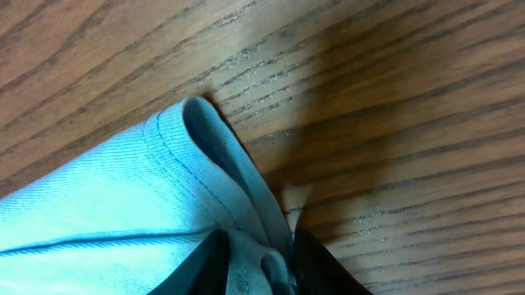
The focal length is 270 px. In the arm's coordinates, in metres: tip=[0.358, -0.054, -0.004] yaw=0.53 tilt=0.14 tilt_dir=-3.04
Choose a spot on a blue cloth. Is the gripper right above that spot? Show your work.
Blue cloth: at (107, 224)
Spot straight below the gripper: (259, 244)
Error right in the picture ≈ -0.060 m
Error up in the picture ≈ 0.001 m
Picture right, in the arm's axes = (cos(yaw), sin(yaw)) = (cos(0.53), sin(0.53)) = (0.863, 0.506)
Picture up, in the arm's axes = (-sin(yaw), cos(yaw)) = (-0.506, 0.863)
Move = error right × picture right + error up × picture up = -0.060 × (0.863, 0.506) + 0.001 × (-0.506, 0.863) = (-0.052, -0.029) m
Goal = tip + move = (0.358, -0.054) + (-0.052, -0.029) = (0.306, -0.083) m
Distance to move = √((-0.052)² + (-0.029)²) = 0.060 m
Lined up (within 0.02 m)? 0.060 ≥ 0.02, so no
